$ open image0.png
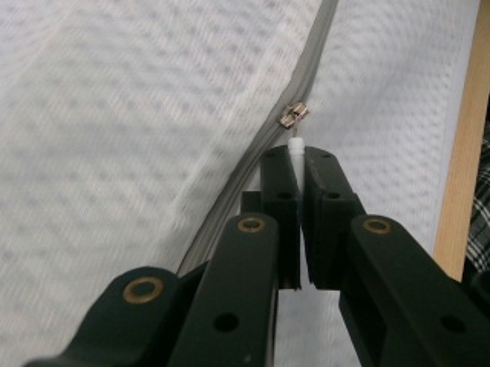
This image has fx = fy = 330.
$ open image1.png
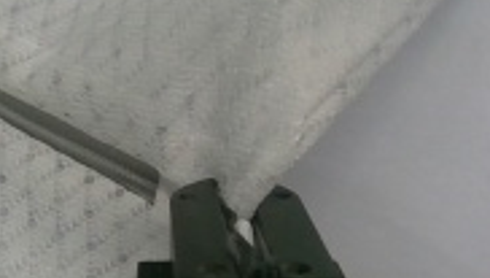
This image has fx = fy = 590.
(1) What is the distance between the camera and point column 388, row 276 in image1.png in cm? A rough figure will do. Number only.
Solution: 13
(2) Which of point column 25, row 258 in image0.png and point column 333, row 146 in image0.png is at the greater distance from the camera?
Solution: point column 333, row 146 in image0.png
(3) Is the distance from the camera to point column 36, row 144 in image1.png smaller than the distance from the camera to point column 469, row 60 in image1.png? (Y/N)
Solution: Y.
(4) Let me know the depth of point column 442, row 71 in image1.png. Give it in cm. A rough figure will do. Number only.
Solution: 15
